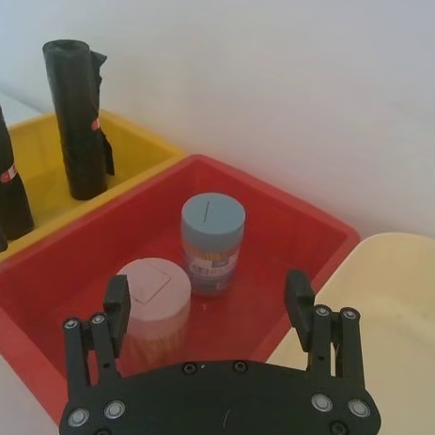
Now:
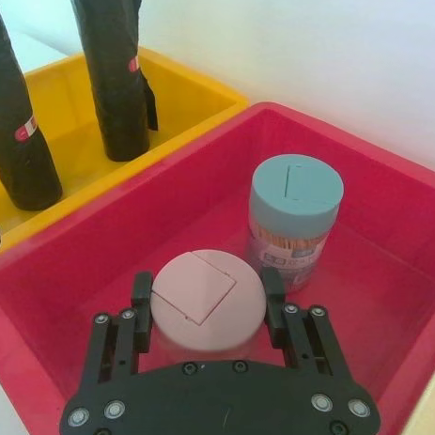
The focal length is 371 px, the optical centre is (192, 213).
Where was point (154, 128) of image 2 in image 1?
[111, 173]
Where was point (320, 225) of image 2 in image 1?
[229, 242]
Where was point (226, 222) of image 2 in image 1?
[168, 246]
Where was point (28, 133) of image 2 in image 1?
[10, 177]
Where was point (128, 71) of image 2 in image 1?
[90, 130]
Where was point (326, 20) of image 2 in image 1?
[238, 97]
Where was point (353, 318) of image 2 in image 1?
[262, 314]
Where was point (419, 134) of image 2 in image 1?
[307, 179]
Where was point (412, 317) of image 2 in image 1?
hidden
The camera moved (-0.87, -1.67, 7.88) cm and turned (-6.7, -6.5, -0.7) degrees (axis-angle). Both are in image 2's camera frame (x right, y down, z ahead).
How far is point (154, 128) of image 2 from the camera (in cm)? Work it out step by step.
Match in image 1: (111, 173)
Lens distortion: small
Without the rotation = (111, 173) rotated by (6.7, 6.5, 0.7) degrees = (154, 129)
Parallax in y = 129 − 128 = 1 px, too small to triangulate
Depth by eye ≈ 36.8 cm
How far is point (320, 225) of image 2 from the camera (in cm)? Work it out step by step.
Match in image 1: (229, 242)
Lens distortion: small
Without the rotation = (229, 242) rotated by (6.7, 6.5, 0.7) degrees = (272, 199)
Parallax in x = 272 − 320 = -48 px
Pixels from centre = 272 − 192 = 80 px
Depth = (focal length × move right − pixels from centre × move ahead) ÷ parallax = (371 × (-0.87) − 80 × 7.88) ÷ (-48) = (-322.77 − 630.4) ÷ (-48) = -953.17 ÷ (-48) = 19.9 cm
